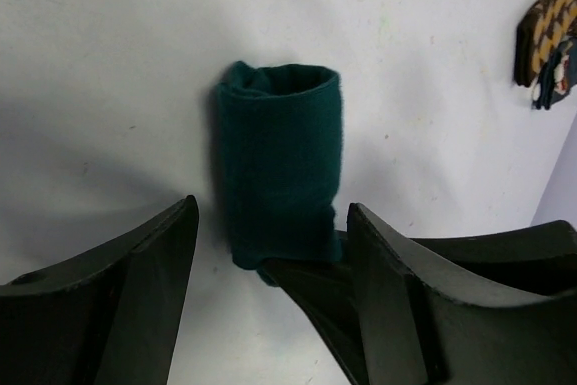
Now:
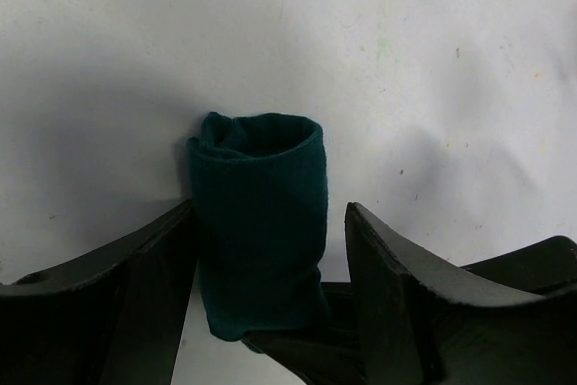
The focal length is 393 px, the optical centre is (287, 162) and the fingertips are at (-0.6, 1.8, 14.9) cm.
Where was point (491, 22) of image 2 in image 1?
[455, 18]
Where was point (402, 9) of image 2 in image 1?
out of view
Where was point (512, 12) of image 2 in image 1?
[469, 14]
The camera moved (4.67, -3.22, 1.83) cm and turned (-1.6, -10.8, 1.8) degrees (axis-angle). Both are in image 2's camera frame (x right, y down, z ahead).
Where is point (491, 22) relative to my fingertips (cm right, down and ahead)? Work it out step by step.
In image 1: (455, 18)
Lens distortion: small
With the camera's turn undone = (455, 18) rotated by (1.6, 10.8, -1.8) degrees = (549, -18)
Parallax in x = 549 - 491 = 58 px
Pixels from centre = 549 - 287 = 262 px
Depth = (focal length × move right - pixels from centre × move ahead) / parallax = (393 × 4.67 - 262 × 1.83) / 58 = (1835.31 - 479.46) / 58 = 1355.85 / 58 = 23.4 cm
Right of the camera ≈ 12.3 cm
Down from the camera ≈ -8.5 cm
From the fingertips = (right, down, depth) - fingertips = (12.3, -8.5, 23.4) - (-0.6, 1.8, 14.9) = (12.9, -10.3, 8.5) cm
Is that point where the fingertips would close? no
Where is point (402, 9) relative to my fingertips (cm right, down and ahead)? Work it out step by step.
In image 1: out of view, so can't triangulate
Depth by eye ≈ 18.8 cm
Right of the camera = (x - centre x) × depth / focal length = (402 - 287) × 18.8 / 393 = 5.5 cm
Down from the camera = (y - centre y) × depth / focal length = (9 - 162) × 18.8 / 393 = -7.3 cm
From the fingertips = (right, down, depth) - fingertips = (5.5, -7.3, 18.8) - (-0.6, 1.8, 14.9) = (6.1, -9.1, 3.9) cm
Is that point where the fingertips would close? no
